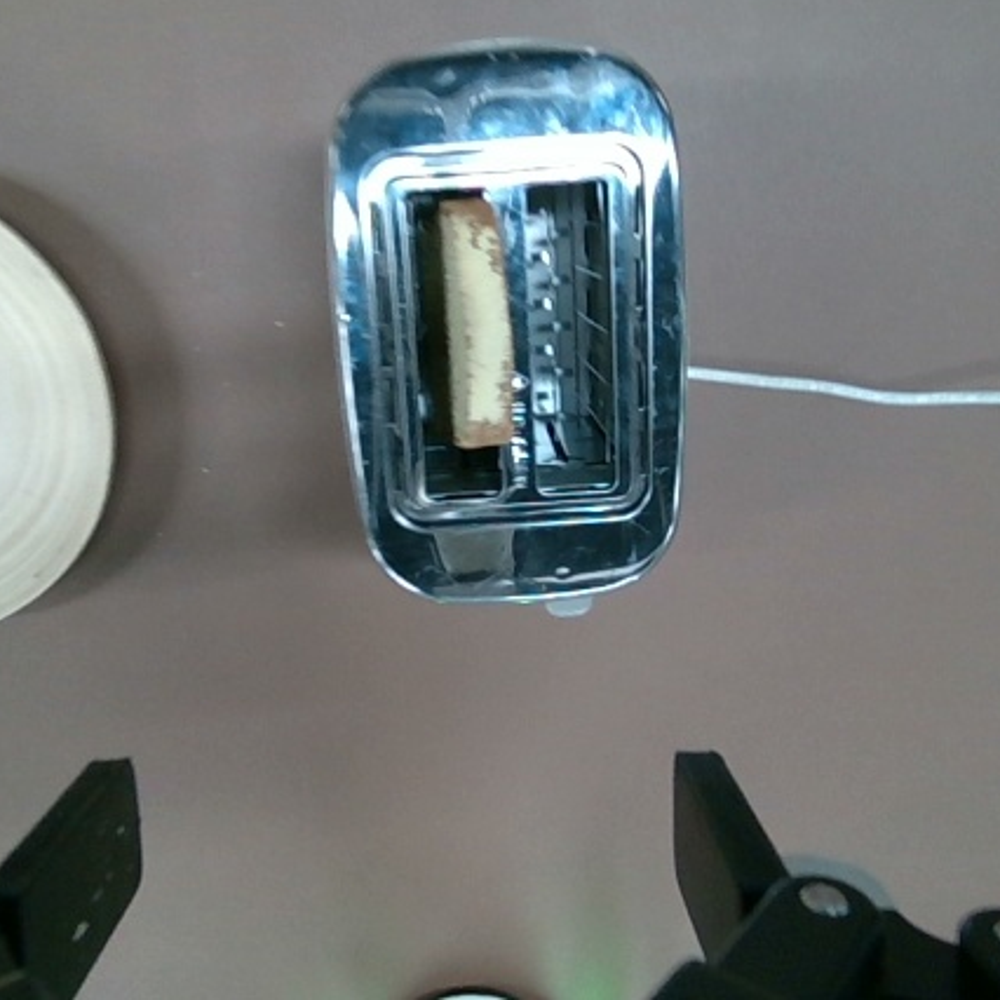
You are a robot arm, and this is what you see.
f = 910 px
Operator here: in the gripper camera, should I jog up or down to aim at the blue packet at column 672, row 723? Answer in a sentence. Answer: This image doesn't seem to have a blue packet in it.
Which horizontal and vertical shift centers the end effector on the toast at column 468, row 318? Tell me briefly. Answer: About 0.5 inches right and 3.3 inches up.
